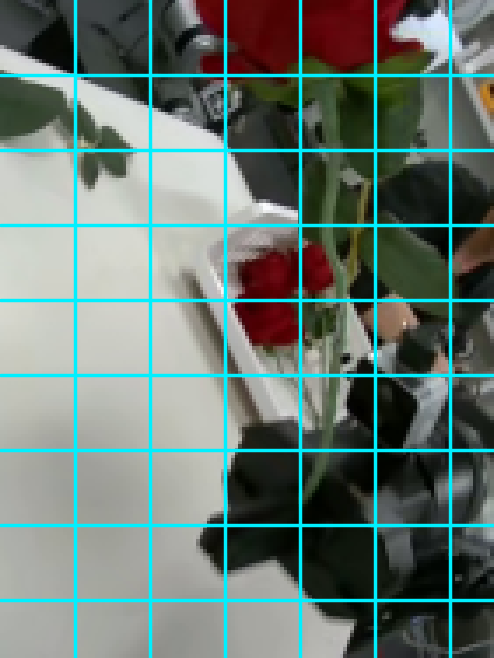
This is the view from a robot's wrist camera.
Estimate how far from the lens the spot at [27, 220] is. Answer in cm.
54.1 cm

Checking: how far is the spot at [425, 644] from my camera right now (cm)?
317.0 cm

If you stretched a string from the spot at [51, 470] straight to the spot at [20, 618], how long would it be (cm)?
10.7 cm

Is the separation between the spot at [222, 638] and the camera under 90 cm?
yes

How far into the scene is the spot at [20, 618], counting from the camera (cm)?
35.3 cm

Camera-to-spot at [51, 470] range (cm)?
43.3 cm

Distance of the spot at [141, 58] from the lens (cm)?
244.2 cm

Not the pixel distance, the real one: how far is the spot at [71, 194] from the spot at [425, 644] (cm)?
327.0 cm

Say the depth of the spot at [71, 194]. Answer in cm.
62.5 cm

